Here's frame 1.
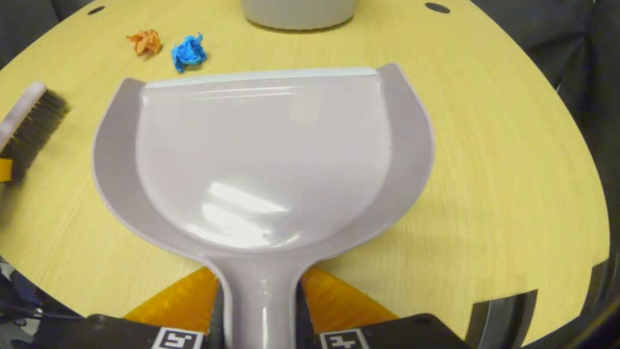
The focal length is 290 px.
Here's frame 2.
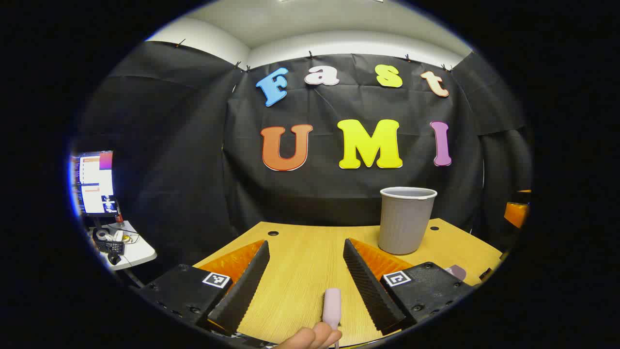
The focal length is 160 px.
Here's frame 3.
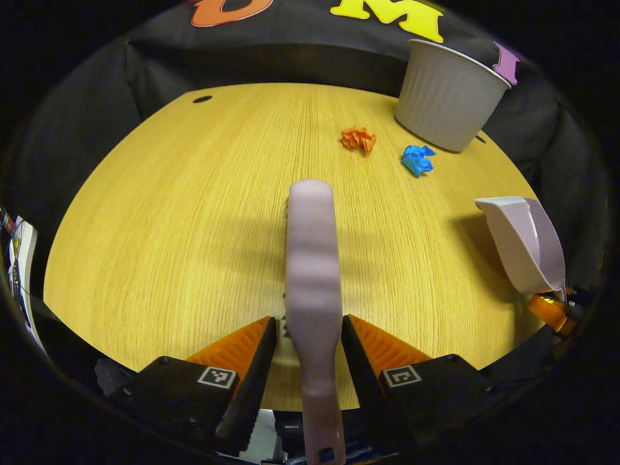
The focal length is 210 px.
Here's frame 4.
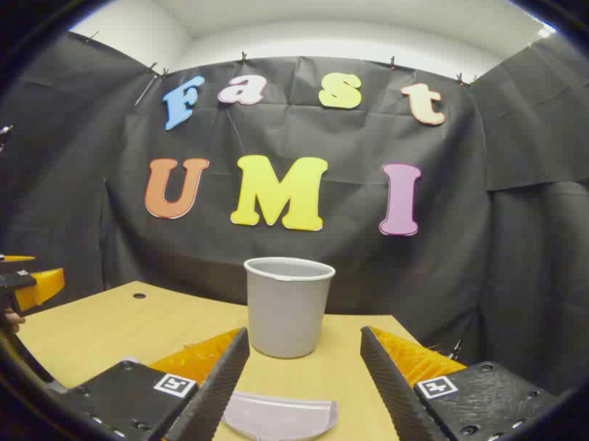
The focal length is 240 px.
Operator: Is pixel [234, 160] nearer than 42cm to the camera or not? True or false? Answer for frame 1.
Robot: True
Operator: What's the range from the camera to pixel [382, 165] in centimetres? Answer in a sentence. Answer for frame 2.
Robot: The distance between the lens and pixel [382, 165] is 65.2cm.
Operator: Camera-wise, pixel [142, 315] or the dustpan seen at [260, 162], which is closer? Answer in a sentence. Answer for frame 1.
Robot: In the depth comparison of pixel [142, 315] and the dustpan seen at [260, 162], the closer one is pixel [142, 315].
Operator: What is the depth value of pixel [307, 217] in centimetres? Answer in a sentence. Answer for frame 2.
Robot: The depth of pixel [307, 217] is 70.2cm.
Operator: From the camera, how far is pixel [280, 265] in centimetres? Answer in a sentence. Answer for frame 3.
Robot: The depth of pixel [280, 265] is 17.0cm.
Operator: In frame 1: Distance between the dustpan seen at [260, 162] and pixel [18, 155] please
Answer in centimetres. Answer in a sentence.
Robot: Pixel [18, 155] lies at a distance from the dustpan seen at [260, 162] of about 31.1cm.
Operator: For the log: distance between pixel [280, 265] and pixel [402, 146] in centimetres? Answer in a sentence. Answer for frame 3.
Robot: The straight-line distance between pixel [280, 265] and pixel [402, 146] is 28.7cm.
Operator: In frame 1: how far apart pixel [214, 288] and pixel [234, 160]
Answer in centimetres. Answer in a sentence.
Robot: Pixel [214, 288] and pixel [234, 160] sit about 9.1cm from each other.
